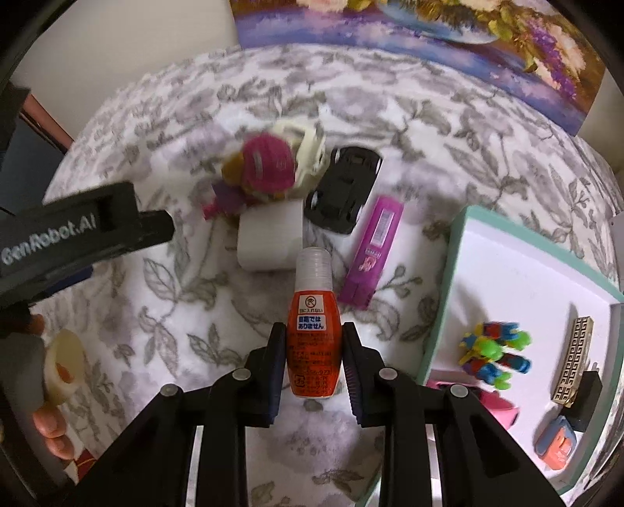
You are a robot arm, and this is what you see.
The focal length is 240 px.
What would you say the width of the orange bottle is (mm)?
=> 25mm.
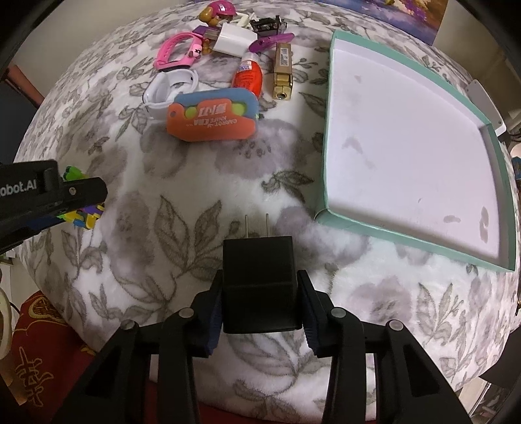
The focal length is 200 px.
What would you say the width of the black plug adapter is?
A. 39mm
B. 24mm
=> A. 39mm
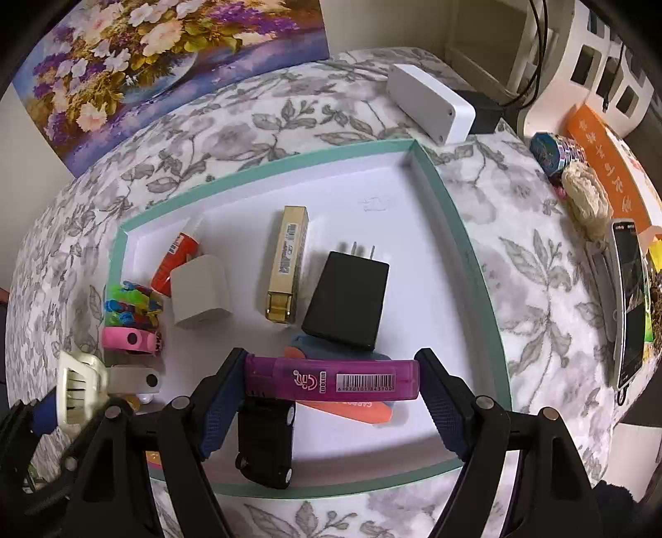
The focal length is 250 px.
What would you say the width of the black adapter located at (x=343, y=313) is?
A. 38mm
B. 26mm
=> A. 38mm
